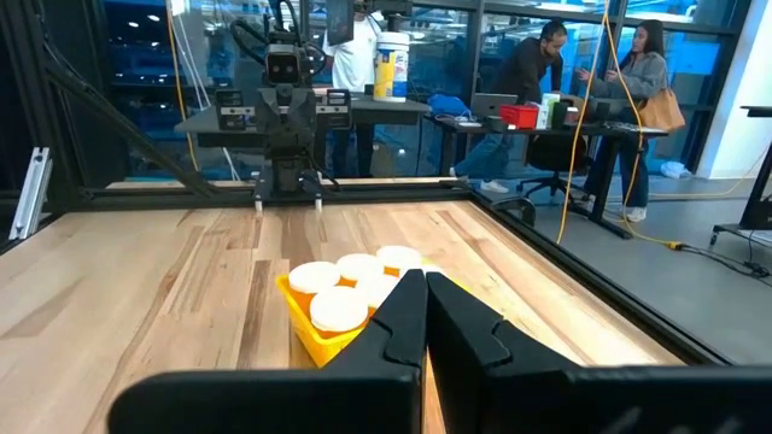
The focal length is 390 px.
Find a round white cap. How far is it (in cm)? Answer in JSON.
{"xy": [360, 265], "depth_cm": 37.2}
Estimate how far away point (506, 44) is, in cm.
358.1
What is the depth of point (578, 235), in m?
2.927
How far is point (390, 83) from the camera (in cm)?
124.7
